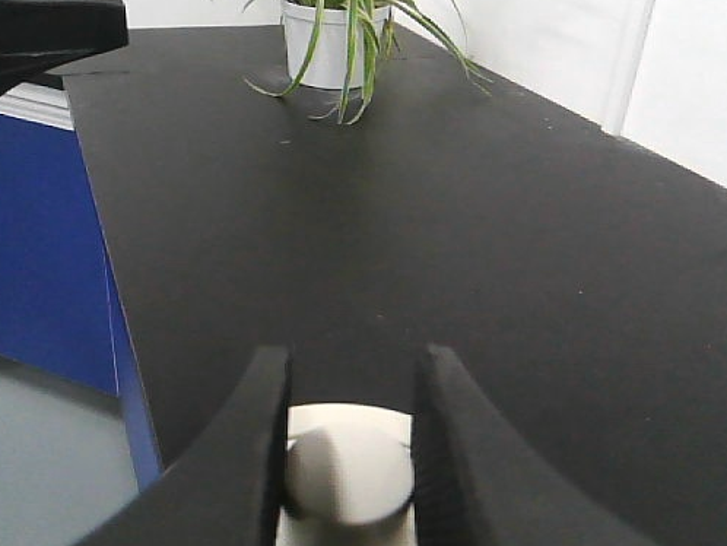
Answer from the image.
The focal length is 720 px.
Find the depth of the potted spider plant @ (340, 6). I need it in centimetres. 107.6
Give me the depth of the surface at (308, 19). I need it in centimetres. 108.6
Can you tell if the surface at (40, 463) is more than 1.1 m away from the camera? Yes.
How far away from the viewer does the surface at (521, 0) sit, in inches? 47.1
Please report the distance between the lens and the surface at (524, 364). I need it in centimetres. 58.0
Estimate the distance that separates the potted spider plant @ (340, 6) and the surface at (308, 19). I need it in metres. 0.053
